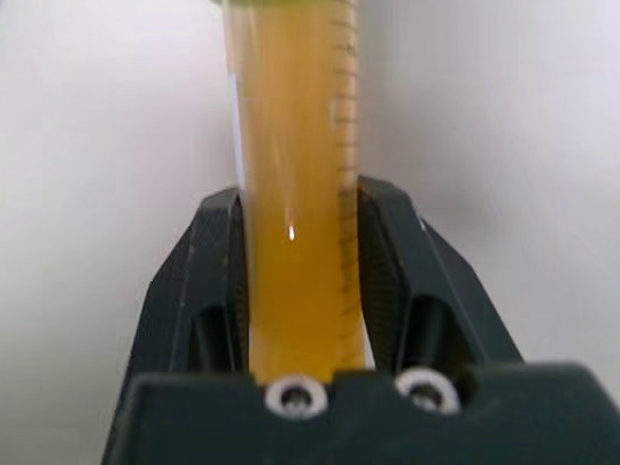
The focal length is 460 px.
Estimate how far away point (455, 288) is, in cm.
6.6
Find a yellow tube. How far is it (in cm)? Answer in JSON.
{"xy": [289, 8], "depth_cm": 8.0}
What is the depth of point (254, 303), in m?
0.09
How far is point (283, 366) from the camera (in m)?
0.09
